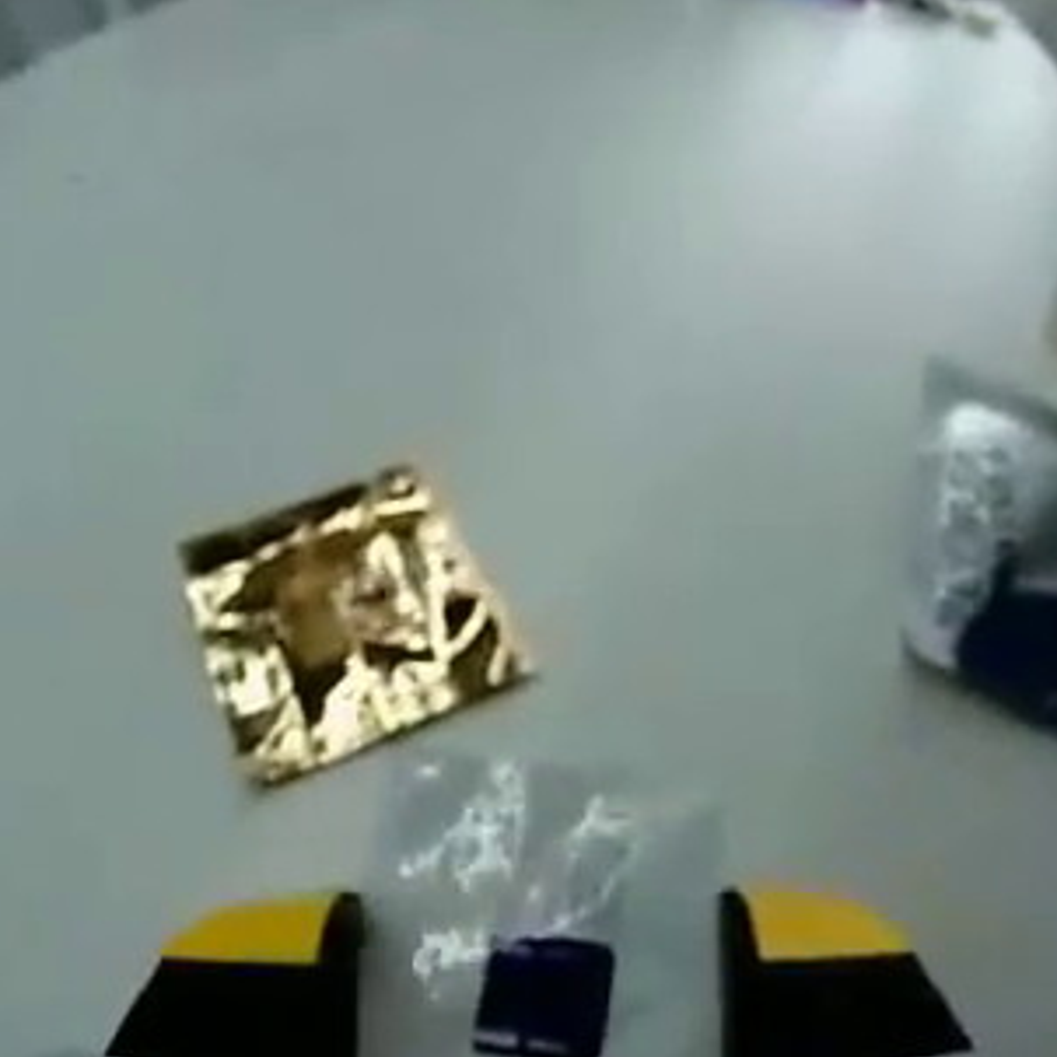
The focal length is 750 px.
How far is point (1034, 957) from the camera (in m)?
0.107
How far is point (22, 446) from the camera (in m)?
0.193
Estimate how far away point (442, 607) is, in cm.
15.7
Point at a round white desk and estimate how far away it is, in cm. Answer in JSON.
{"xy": [22, 418], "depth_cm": 20.0}
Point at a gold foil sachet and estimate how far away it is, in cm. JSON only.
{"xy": [348, 621], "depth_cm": 15.6}
